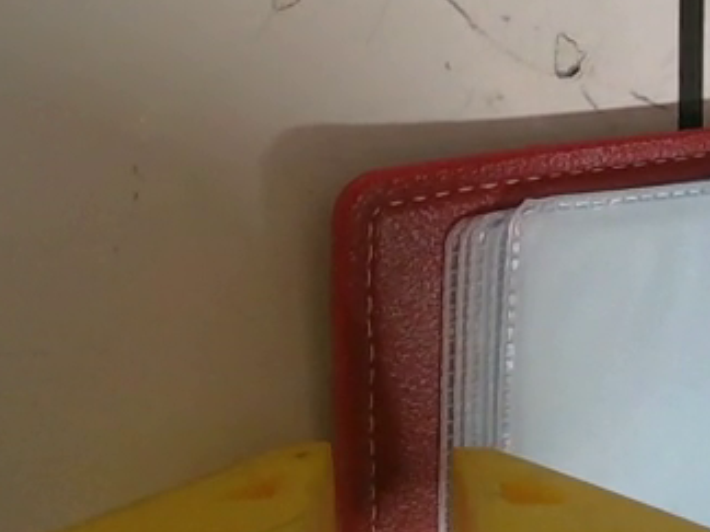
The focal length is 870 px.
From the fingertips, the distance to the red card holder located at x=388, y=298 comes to 2.0 centimetres.
